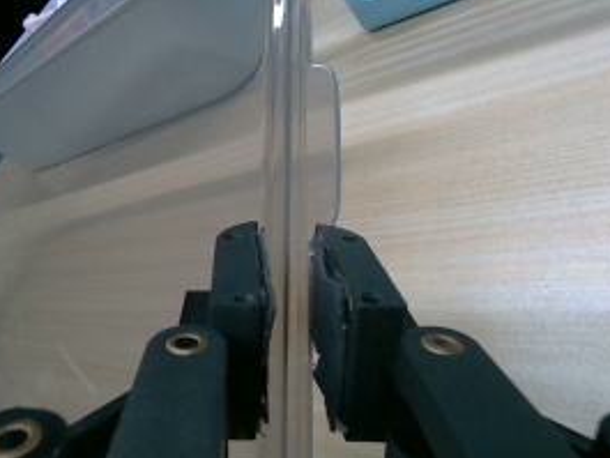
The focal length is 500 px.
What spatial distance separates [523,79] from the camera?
179 mm

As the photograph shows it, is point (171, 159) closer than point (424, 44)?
No

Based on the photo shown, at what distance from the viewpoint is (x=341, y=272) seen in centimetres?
8.6

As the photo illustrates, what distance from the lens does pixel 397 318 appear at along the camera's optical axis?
0.08 meters

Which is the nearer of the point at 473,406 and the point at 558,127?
the point at 473,406

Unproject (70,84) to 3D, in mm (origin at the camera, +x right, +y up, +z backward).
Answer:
(-159, 99, -323)

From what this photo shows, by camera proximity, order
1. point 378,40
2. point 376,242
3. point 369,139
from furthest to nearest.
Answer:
point 378,40, point 369,139, point 376,242

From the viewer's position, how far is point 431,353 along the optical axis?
7.2cm

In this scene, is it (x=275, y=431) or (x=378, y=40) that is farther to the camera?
(x=378, y=40)

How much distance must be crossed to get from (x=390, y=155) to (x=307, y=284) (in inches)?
4.23

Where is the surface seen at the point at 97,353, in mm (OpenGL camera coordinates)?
(-101, -61, -232)

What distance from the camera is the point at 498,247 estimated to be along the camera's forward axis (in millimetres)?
146

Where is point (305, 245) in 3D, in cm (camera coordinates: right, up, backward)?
(0.0, -0.3, -10.3)

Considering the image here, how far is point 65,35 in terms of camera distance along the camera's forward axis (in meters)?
0.30

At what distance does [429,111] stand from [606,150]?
2.52 inches

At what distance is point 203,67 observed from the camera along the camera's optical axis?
284 millimetres

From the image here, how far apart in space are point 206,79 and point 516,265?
0.21 meters

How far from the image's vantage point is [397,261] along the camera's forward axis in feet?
0.53

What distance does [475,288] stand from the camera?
0.466 feet

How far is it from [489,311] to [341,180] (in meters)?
0.08

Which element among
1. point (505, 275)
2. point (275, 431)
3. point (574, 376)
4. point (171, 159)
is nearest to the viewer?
point (275, 431)

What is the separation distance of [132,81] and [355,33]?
0.14 m
